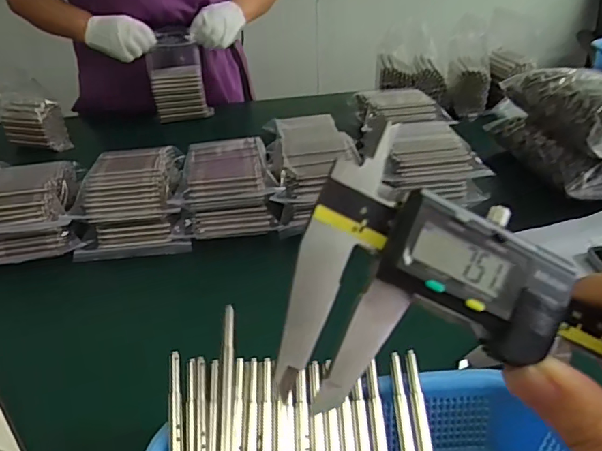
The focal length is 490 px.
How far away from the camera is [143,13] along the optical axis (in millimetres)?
952

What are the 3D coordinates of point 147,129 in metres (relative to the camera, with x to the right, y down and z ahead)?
(-0.328, -0.206, 1.032)

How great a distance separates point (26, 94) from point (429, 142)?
2.468ft

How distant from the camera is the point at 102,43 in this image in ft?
2.925

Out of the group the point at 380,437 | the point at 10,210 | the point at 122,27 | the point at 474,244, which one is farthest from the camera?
the point at 122,27

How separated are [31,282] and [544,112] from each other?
29.97 inches

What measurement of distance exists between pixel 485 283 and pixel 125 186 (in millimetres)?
573

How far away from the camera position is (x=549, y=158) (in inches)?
28.46

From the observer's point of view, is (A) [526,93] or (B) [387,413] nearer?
(B) [387,413]

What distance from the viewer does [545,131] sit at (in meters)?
0.741

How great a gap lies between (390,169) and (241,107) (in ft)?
2.102

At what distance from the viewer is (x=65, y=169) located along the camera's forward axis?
0.696 m

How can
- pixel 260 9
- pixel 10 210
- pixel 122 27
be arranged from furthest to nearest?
1. pixel 260 9
2. pixel 122 27
3. pixel 10 210

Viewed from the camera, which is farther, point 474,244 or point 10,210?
point 10,210

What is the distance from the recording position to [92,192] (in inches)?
24.95

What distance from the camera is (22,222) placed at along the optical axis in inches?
24.09

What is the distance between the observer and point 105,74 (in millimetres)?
1043

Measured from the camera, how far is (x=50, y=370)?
661 millimetres

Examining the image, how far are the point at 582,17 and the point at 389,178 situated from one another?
1.825 metres

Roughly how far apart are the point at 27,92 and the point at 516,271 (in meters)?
1.011

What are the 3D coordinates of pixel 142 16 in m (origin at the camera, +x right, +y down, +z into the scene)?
(-0.312, -0.413, 0.953)

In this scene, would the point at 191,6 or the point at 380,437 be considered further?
the point at 191,6

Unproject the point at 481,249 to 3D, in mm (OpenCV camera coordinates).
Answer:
(51, 7, 142)
